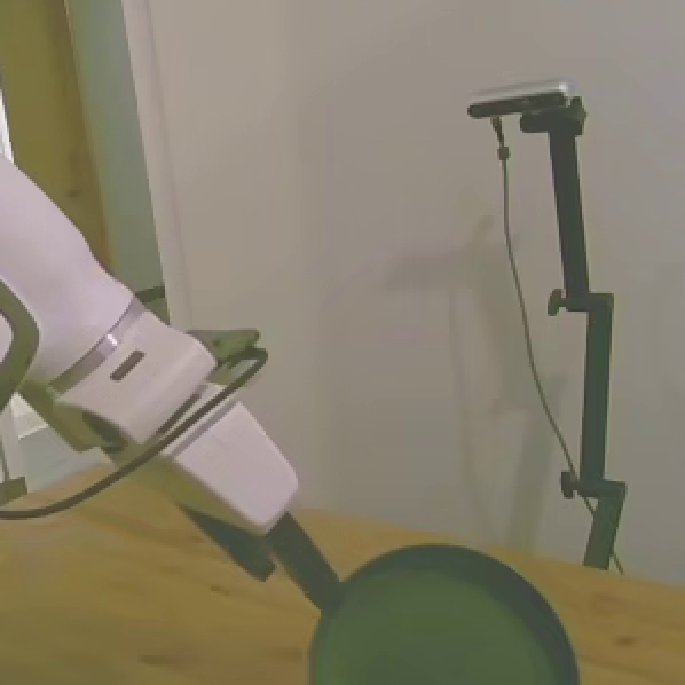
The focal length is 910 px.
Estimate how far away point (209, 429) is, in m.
0.47
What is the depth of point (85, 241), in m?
0.51
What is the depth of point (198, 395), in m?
0.48
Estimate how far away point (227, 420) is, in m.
0.47
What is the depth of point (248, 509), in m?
0.47
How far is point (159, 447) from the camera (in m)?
0.47
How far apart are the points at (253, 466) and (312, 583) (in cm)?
11.6
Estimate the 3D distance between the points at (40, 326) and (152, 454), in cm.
12.4
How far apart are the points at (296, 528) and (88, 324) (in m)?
0.17
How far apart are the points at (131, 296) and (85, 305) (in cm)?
4.1
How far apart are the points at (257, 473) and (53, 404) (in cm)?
12.2
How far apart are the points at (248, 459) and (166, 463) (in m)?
0.07
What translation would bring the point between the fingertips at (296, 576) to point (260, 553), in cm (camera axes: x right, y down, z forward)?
-2.3, -0.8, 3.3
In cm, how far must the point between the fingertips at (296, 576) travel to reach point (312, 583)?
5.4
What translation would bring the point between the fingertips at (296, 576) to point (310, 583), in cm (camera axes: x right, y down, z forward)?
0.4, -0.9, -5.4
